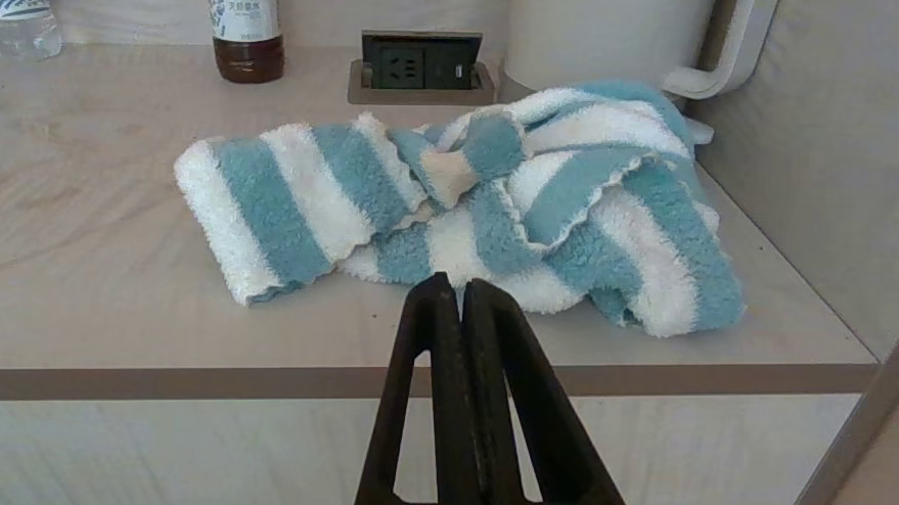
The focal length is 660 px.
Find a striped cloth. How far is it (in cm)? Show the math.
Location: (535, 196)
Endpoints: (220, 263), (704, 200)
Size in the image = √((704 - 220)² + (263 - 200)²) = 488 px
Actual size ≈ 26.8 cm
Depth = focal length × actual size / size in the image = 660 × 26.8 / 488 = 36.2 cm
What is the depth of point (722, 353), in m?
0.349
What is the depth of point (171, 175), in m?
0.502
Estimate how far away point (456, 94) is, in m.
0.655
